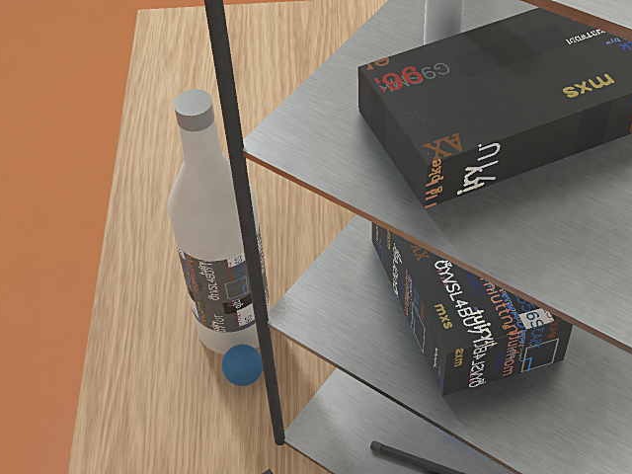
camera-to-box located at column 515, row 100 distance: 58.6 centimetres.
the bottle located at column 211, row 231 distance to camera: 83.9 centimetres.
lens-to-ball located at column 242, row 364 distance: 93.3 centimetres.
